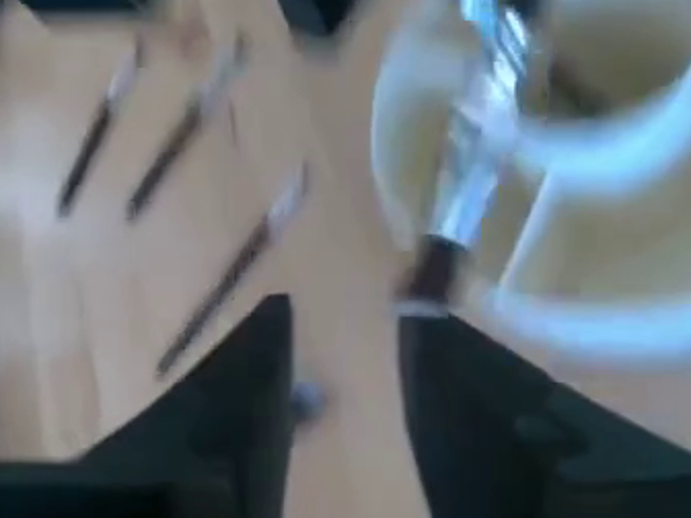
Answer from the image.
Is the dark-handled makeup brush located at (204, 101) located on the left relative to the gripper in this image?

yes

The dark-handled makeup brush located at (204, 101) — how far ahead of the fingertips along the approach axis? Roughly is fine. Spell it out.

fifteen inches

